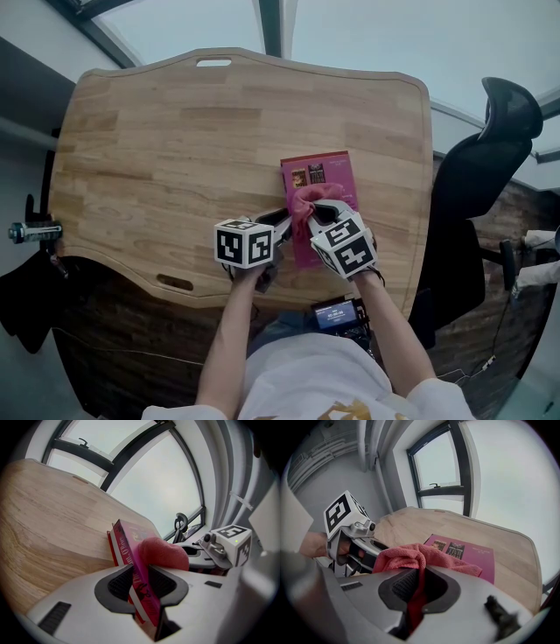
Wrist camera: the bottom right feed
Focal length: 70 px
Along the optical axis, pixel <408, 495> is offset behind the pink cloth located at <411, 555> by 1.025 meters.
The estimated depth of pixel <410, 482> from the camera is 1.033 meters.
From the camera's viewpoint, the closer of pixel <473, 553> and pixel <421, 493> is pixel <473, 553>.
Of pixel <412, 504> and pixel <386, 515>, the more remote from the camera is pixel <412, 504>.
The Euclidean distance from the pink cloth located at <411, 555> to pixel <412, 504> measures 1.284 meters.
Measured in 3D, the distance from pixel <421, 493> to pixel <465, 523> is 1.089 meters.
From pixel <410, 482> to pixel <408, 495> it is 0.261 meters.
